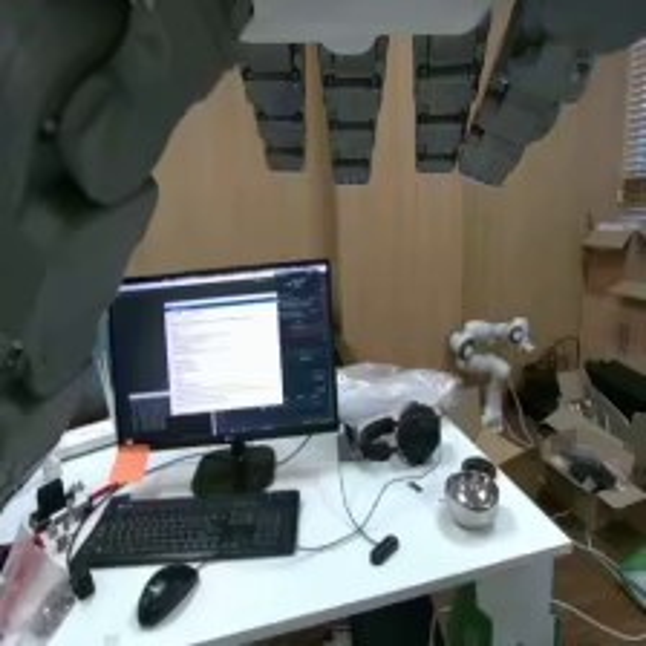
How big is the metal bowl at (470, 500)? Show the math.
True span ≈ 10.1 cm
Edges: (448, 500), (497, 500)
Apparent span = 497 - 448 = 49 px
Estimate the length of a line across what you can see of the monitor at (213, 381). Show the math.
True span ≈ 54.2 cm
Edges: (113, 390), (331, 371)
Apparent span = sqrt((331 - 113)^2 + (390 - 371)^2) = 219 px
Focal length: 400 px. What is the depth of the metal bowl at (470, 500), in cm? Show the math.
Depth = focal length * true span / apparent span = 400 * 10.1 / 49 = 82.4 cm
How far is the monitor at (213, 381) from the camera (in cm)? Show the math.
Depth = focal length * true span / apparent span = 400 * 54.2 / 219 = 99.0 cm
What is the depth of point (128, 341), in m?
0.97
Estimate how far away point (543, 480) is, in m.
2.23
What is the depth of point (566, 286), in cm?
318.4
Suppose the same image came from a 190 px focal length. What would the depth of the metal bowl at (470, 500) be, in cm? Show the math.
Depth = focal length * true span / apparent span = 190 * 10.1 / 49 = 39.2 cm
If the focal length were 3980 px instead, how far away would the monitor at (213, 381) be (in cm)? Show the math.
Depth = focal length * true span / apparent span = 3980 * 54.2 / 219 = 985.0 cm
